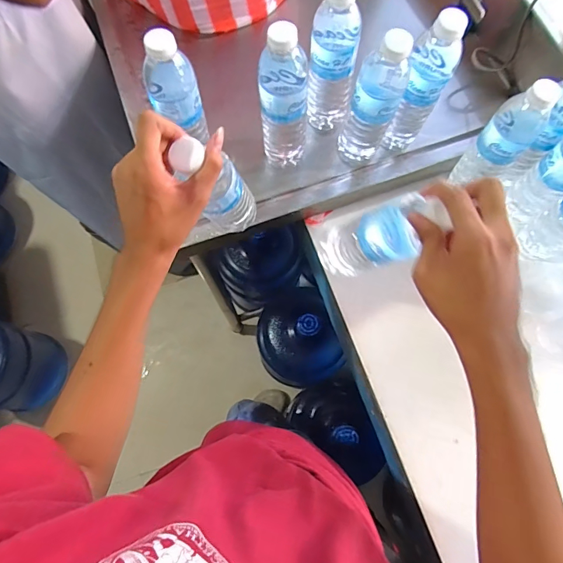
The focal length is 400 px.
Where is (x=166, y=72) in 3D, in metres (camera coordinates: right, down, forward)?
(-0.130, -0.236, 0.456)

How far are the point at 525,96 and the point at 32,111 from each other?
74.8 cm

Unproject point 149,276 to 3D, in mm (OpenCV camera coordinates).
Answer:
(-121, -5, 369)

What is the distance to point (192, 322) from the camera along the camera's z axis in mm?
1399

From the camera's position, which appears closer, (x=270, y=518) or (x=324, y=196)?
(x=270, y=518)

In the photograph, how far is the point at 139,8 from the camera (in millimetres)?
718

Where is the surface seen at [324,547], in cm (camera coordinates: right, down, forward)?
(3.2, 20.2, 30.3)

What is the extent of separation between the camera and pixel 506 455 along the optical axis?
300 millimetres

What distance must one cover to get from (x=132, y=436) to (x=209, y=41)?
3.793 ft

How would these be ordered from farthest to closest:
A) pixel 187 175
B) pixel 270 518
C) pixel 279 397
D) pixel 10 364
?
pixel 279 397
pixel 10 364
pixel 187 175
pixel 270 518

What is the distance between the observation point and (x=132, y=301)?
0.37 metres

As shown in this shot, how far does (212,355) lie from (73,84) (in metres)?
0.92

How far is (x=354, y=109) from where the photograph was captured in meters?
0.51

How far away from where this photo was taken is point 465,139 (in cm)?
63.5

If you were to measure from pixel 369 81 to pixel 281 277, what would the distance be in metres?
0.70

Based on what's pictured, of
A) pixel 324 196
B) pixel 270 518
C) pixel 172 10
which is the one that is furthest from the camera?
pixel 172 10

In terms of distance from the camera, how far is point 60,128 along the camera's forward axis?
0.74 metres

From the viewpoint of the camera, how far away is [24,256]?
4.712 ft

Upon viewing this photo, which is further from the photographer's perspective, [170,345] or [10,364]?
[170,345]

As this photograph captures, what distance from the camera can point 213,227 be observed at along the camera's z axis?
0.57 meters

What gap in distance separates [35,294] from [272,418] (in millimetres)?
1115

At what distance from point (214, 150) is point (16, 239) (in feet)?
4.64

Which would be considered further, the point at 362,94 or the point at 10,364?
the point at 10,364
